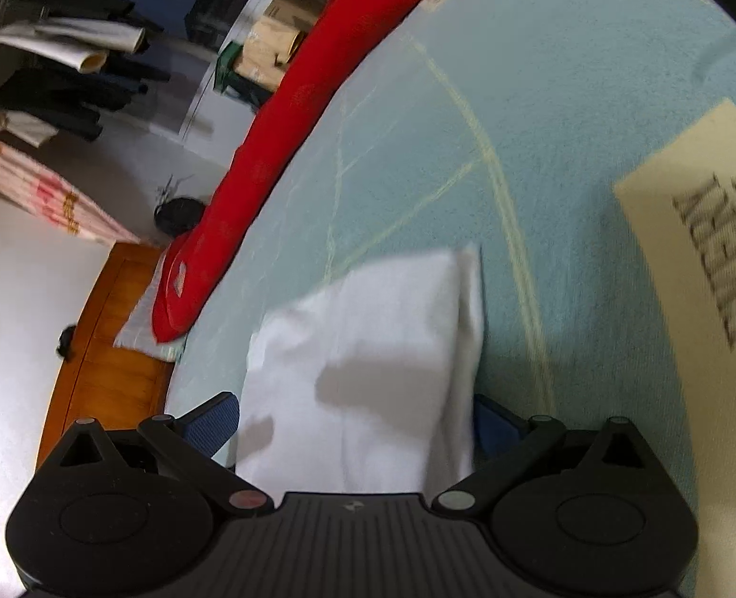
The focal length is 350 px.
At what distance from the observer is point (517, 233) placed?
5.30 inches

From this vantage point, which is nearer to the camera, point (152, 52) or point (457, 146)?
point (457, 146)

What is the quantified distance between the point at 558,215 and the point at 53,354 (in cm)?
200.7

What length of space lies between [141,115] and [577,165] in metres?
3.36

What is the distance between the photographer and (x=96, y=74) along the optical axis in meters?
1.35

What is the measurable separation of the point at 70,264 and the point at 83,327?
502 mm

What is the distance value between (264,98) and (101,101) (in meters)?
1.22

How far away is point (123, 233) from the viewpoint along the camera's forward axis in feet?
5.82

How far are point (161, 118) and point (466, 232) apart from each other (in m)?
3.23

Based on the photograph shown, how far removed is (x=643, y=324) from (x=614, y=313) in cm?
1.1

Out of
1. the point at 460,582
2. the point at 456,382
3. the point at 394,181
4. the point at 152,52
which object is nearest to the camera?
the point at 460,582

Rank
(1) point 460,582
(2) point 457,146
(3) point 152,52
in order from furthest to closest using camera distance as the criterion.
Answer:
1. (3) point 152,52
2. (2) point 457,146
3. (1) point 460,582

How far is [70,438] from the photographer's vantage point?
0.06 m

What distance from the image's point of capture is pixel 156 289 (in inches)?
61.86

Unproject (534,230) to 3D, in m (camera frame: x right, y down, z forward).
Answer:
(0.067, -0.028, 0.127)

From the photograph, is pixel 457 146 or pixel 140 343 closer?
pixel 457 146

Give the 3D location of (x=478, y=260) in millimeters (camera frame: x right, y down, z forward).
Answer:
(49, -17, 150)

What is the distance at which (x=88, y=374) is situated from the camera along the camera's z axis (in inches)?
48.77

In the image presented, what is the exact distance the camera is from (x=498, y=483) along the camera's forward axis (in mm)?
66

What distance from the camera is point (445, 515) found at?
58 millimetres

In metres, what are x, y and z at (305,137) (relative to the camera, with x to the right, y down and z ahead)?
(-0.123, -0.328, 0.648)

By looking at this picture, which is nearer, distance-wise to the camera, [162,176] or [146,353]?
[146,353]

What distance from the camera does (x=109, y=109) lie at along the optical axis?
65.67 inches
